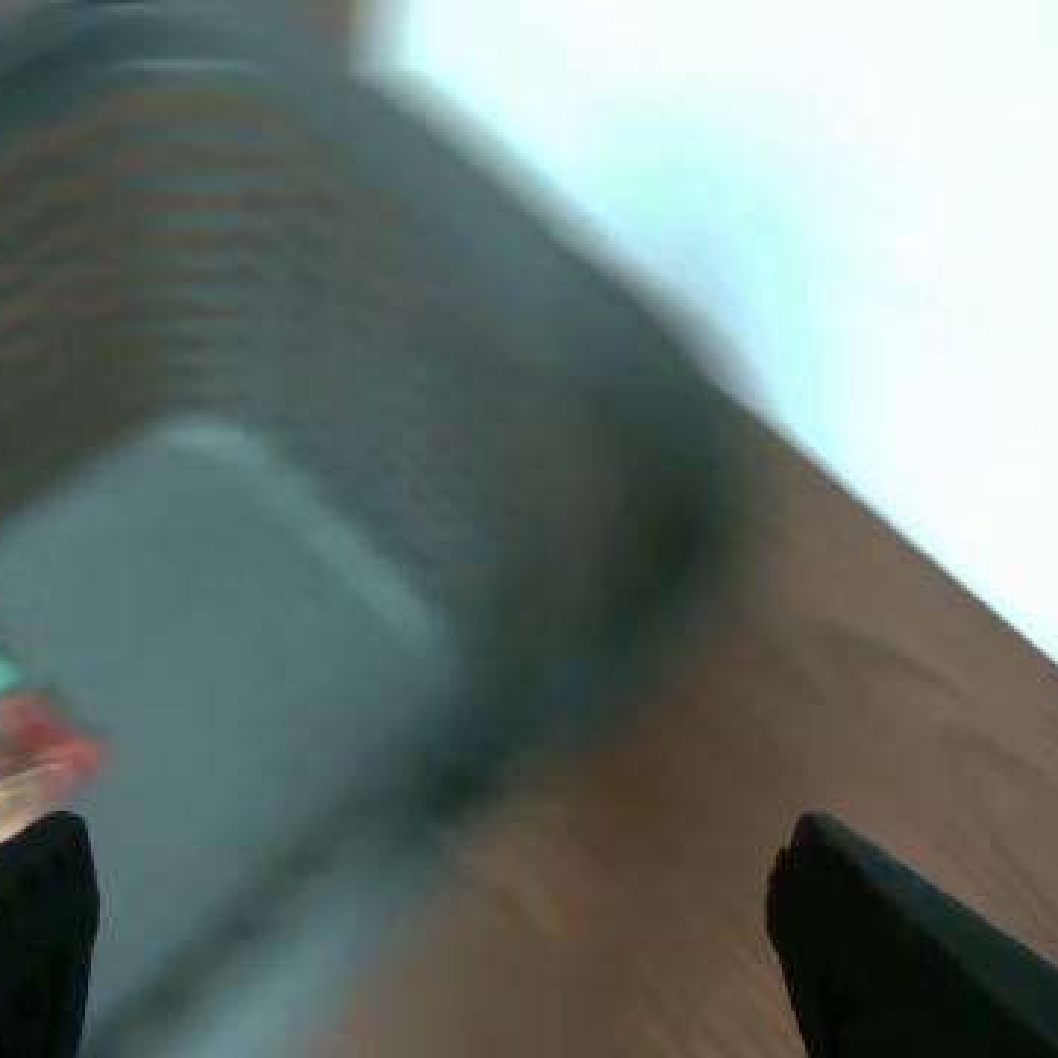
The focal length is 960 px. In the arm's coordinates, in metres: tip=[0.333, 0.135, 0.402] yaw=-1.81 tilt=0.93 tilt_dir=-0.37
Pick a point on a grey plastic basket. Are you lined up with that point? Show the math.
Grey plastic basket: at (83, 230)
Spot straight below the gripper: (277, 973)
Offset right in the image ~ -0.110 m
Offset up in the image ~ 0.279 m
Image right, in the arm's axes = (cos(yaw), sin(yaw)) = (cos(-1.81), sin(-1.81)) = (-0.237, -0.972)
Image up, in the arm's axes = (-sin(yaw), cos(yaw)) = (0.972, -0.237)
Move = offset right * image right + offset up * image up = -0.110 * (-0.237, -0.972) + 0.279 * (0.972, -0.237) = (0.297, 0.041) m
Goal = tip + move = (0.333, 0.135) + (0.297, 0.041) = (0.630, 0.176) m
Length of the move = sqrt(0.297**2 + 0.041**2) = 0.300 m
Lined up (within 0.02 m)? 0.300 >= 0.02, so no
